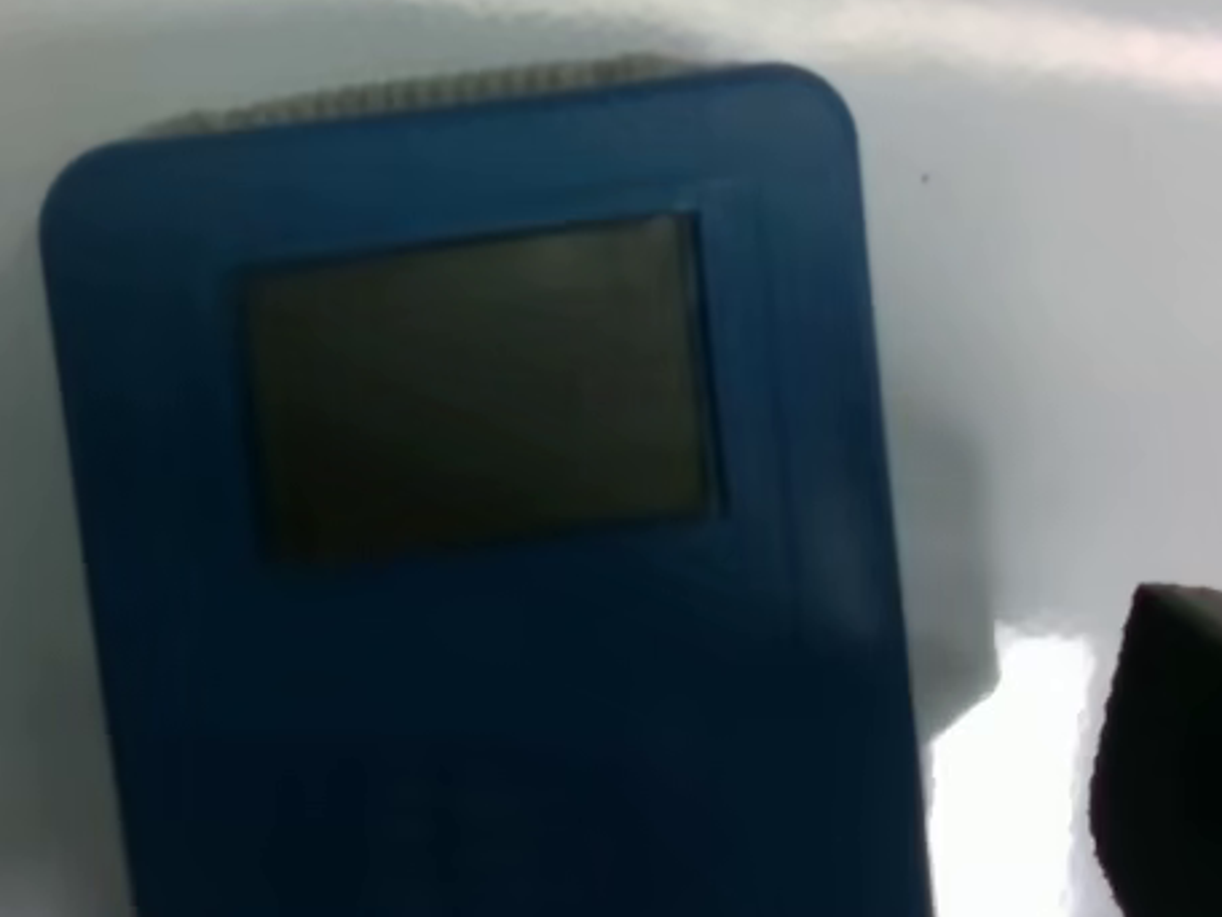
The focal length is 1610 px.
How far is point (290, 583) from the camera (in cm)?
10.8
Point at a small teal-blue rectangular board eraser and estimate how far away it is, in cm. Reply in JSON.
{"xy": [475, 408], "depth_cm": 10.7}
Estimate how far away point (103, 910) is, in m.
0.125
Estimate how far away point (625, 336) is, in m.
0.107
